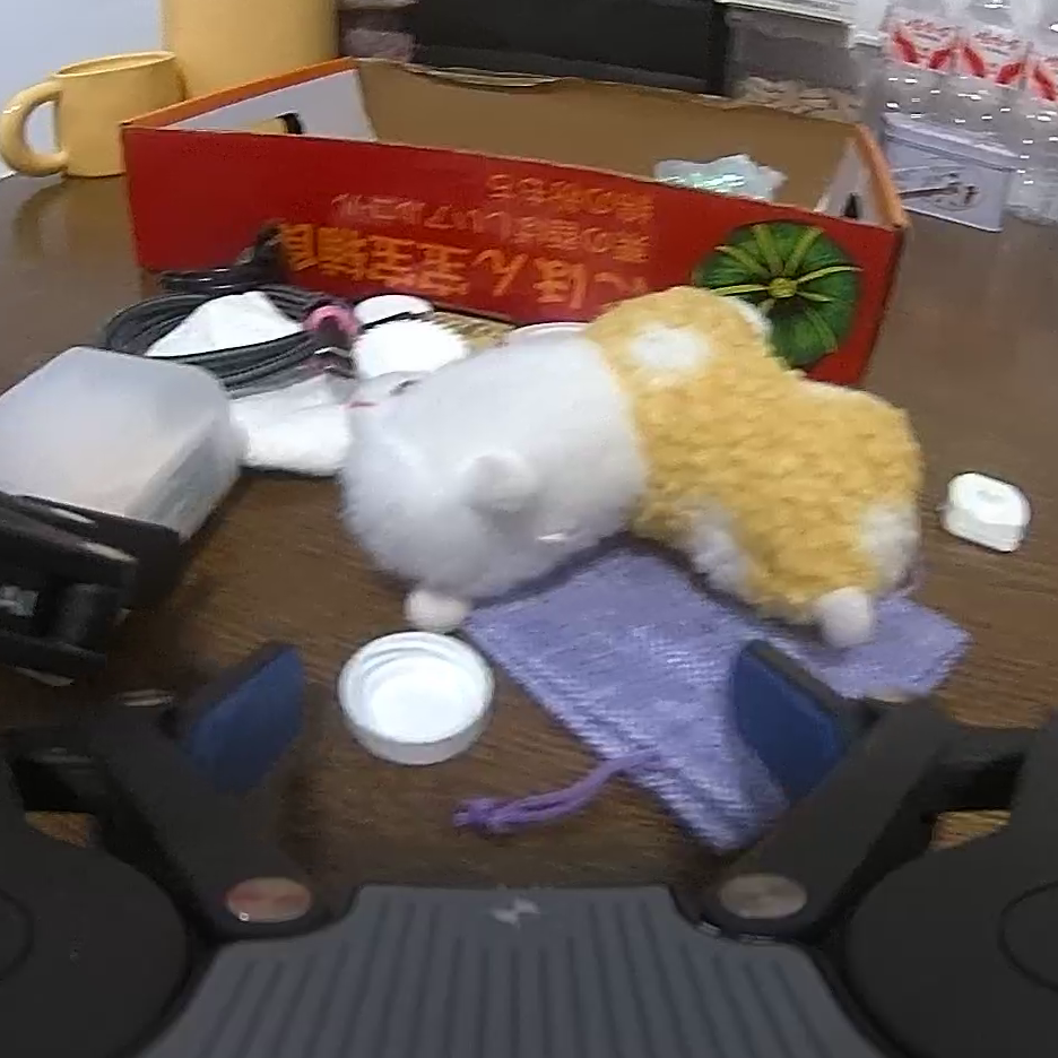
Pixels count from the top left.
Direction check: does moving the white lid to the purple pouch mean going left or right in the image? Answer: Right
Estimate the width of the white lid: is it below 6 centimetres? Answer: Yes
